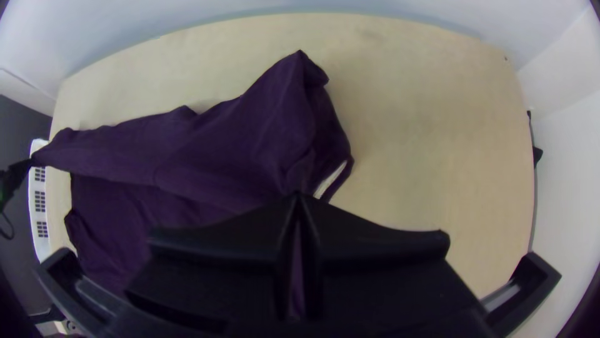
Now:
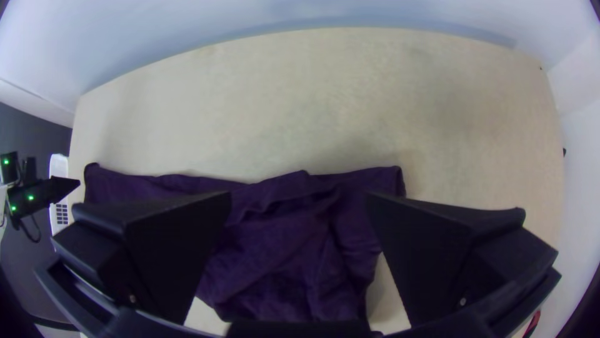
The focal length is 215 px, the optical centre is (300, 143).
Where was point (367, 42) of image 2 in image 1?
[324, 27]
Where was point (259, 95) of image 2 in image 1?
[221, 73]
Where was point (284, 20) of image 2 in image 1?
[252, 9]
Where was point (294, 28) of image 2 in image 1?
[258, 15]
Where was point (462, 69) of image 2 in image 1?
[417, 52]
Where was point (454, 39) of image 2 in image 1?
[411, 26]
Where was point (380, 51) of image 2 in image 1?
[335, 34]
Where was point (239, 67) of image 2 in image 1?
[206, 49]
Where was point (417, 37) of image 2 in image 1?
[373, 24]
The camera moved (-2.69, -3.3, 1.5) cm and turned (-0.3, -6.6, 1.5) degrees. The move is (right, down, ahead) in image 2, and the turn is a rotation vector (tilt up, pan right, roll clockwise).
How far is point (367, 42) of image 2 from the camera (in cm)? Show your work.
Same point in image 1: (324, 27)
Lens distortion: too large to triangulate
Estimated depth: about 23.9 cm
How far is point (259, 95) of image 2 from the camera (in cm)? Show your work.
Same point in image 1: (221, 73)
Lens distortion: too large to triangulate
Estimated depth: about 25.3 cm
